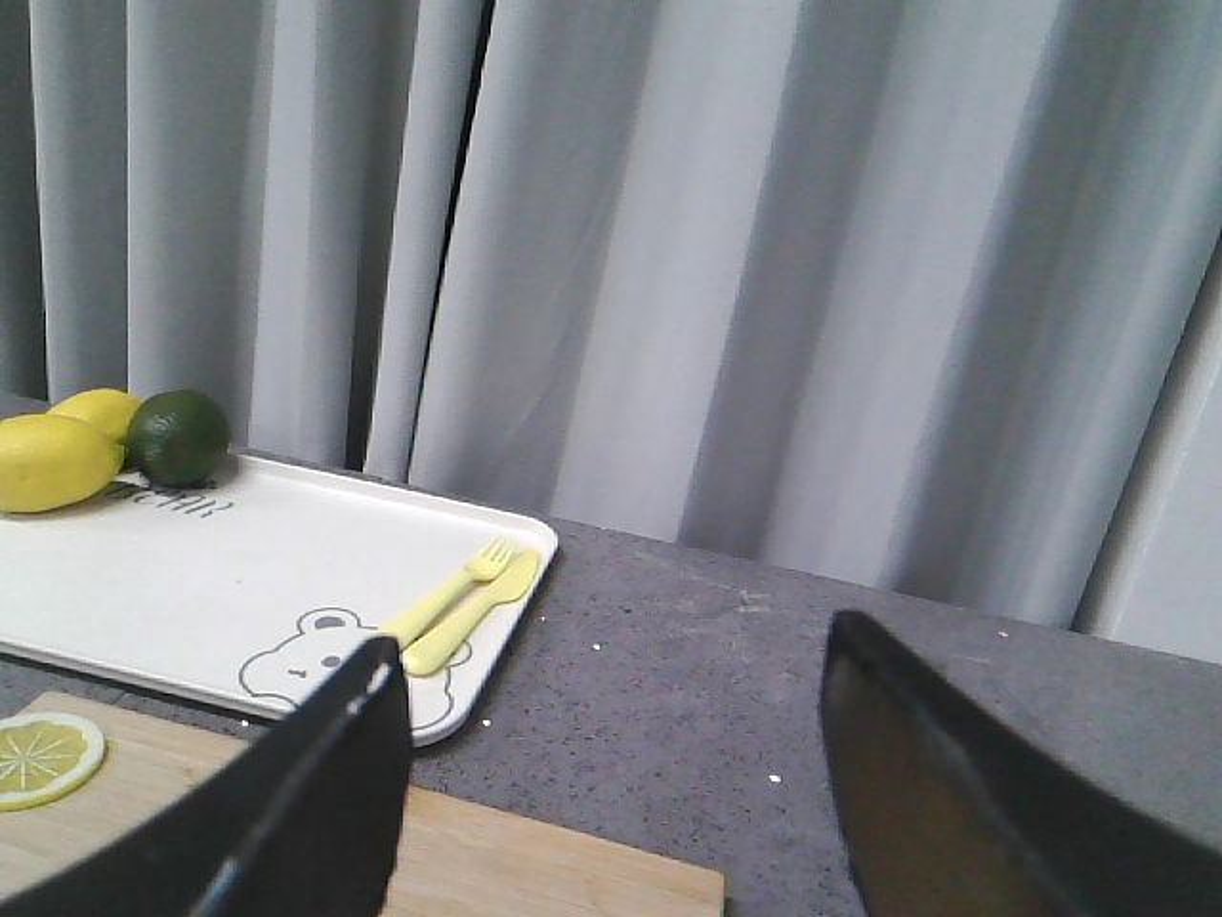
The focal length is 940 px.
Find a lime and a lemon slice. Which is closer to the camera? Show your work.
Lime: at (180, 428), depth ≈ 64.9 cm
Lemon slice: at (52, 753), depth ≈ 40.2 cm
Depths: 40.2 < 64.9
Closer to the camera: lemon slice
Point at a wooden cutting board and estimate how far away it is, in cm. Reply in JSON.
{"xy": [472, 858], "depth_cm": 38.8}
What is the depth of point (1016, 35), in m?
0.59
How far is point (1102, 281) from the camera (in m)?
0.65
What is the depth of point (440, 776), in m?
0.45
